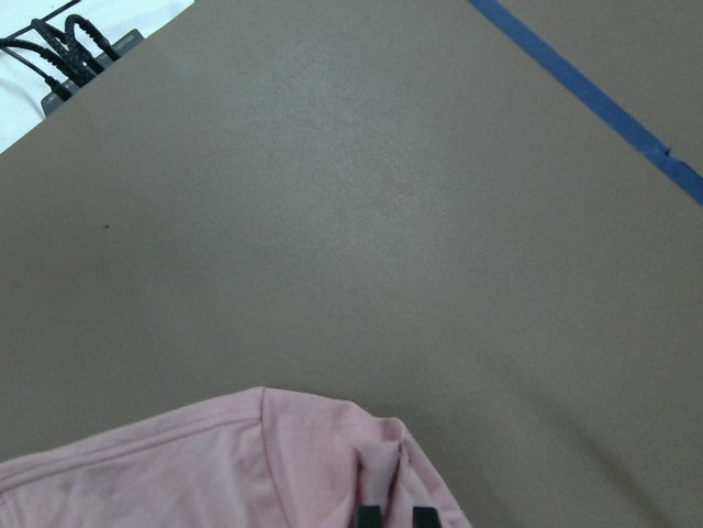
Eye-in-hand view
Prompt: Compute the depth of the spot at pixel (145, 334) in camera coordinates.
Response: 9.3 inches.

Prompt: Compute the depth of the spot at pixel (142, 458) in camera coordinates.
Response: 8.7 inches.

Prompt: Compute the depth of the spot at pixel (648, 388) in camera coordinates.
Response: 7.8 inches.

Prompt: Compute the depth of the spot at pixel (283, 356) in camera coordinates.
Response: 8.8 inches.

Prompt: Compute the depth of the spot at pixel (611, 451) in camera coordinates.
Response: 7.6 inches.

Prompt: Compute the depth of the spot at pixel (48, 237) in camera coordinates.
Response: 10.1 inches.

